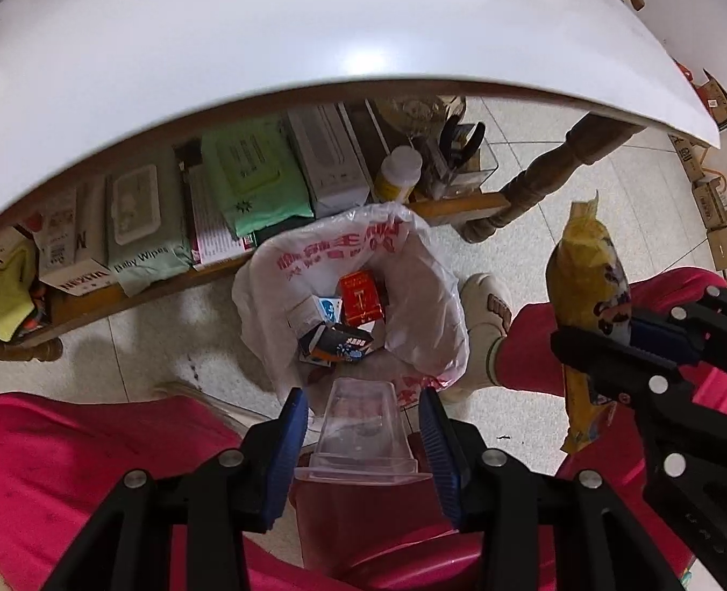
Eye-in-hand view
Operator: Kindly provide the distance between the white plastic bag @ (418, 294) and the red packet @ (360, 298). (in cm)
Robot: 11.6
Operator: What's the camera's distance to the white plastic bag @ (418, 294)? (in cm)
Robot: 43.3
Operator: distance camera point (393, 41)
(in cm)
Robot: 7.9
Operator: Can you measure point (418, 126) to point (273, 75)? (in cm)
Robot: 41.2
